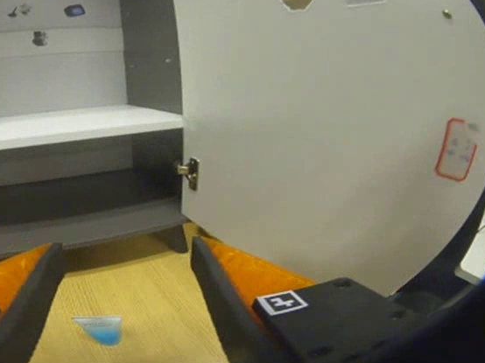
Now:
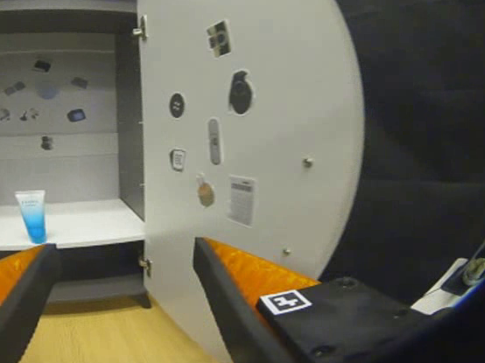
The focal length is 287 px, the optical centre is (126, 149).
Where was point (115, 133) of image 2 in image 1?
[119, 29]
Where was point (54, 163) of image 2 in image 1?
[48, 60]
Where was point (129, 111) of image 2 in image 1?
[137, 6]
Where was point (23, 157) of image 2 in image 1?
[9, 55]
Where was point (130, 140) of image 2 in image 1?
[142, 28]
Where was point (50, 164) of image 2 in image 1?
[42, 61]
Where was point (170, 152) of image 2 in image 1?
out of view
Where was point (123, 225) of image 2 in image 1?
[142, 119]
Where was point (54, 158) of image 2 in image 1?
[48, 55]
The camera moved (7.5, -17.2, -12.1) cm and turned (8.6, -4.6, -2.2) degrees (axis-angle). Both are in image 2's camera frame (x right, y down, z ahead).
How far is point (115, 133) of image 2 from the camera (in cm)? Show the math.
Same point in image 1: (119, 29)
Lens distortion: too large to triangulate
Depth: about 79.1 cm
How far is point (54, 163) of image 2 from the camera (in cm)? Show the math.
Same point in image 1: (48, 60)
Lens distortion: too large to triangulate
Depth: about 75.3 cm
